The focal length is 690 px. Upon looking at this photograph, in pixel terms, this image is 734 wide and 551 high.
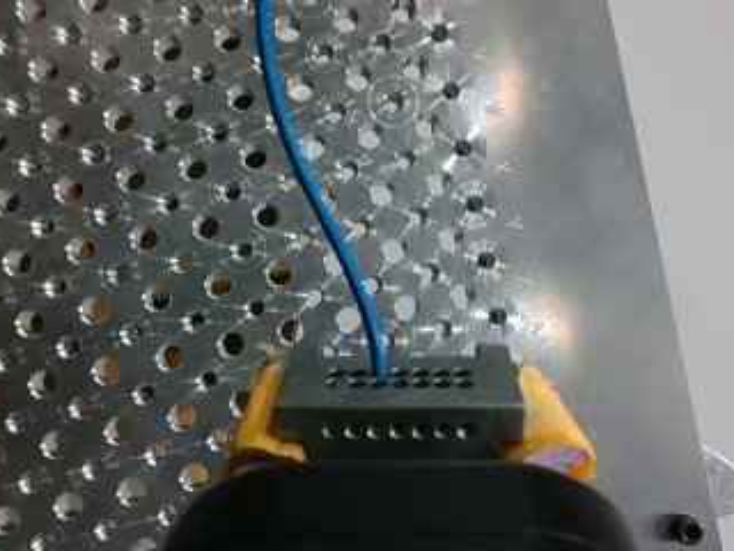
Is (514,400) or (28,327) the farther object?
(28,327)

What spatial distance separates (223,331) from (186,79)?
84 millimetres

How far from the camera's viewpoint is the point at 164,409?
0.742 feet

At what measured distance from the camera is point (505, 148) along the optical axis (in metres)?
0.239

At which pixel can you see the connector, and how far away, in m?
[400, 402], 0.104 m

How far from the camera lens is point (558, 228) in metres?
0.239

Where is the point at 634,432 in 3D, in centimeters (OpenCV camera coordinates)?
(9.3, 5.5, 23.7)

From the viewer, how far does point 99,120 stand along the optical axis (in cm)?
23.0

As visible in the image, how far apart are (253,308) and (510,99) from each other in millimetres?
114

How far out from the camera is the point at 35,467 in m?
0.223

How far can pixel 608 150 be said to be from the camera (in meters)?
0.242

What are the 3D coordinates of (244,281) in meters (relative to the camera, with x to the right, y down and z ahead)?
(-0.041, 0.002, 0.230)

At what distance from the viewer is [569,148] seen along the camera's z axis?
0.790 ft

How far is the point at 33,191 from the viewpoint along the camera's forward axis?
22.7 centimetres

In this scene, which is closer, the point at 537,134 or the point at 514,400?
the point at 514,400

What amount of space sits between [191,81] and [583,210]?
14.0 centimetres

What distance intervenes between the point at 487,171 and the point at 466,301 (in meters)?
0.046
